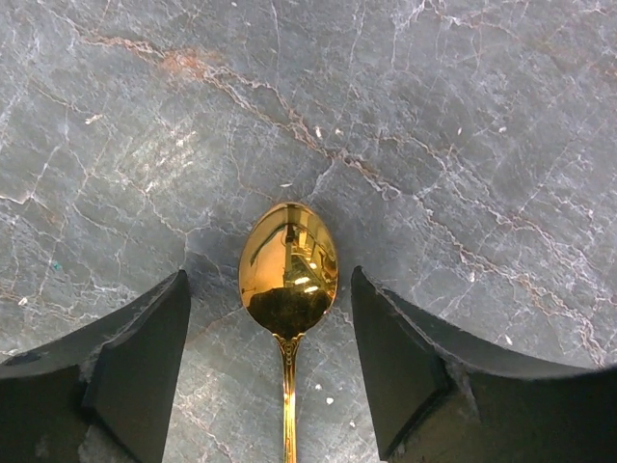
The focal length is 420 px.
Is it the surface at [491, 235] or the surface at [76, 444] that's closer to the camera?
surface at [76, 444]
Estimate the distance between the camera and the surface at [274, 442]. Answer in centimeters. Digits only.
16.3
What is the distance between the surface at [274, 442] and the surface at [589, 305], measured point to point? Answer in centimeters. Digits only.
13.4
Seen from the camera, which is farther off, the surface at [589, 305] or the surface at [432, 371]?
surface at [589, 305]
Depth estimate for the surface at [31, 83], please. Answer in centimeters. Digits only.
13.5
What's the distance to the surface at [64, 319] from the camera position? Answer in centimeters. Digits only.
14.7
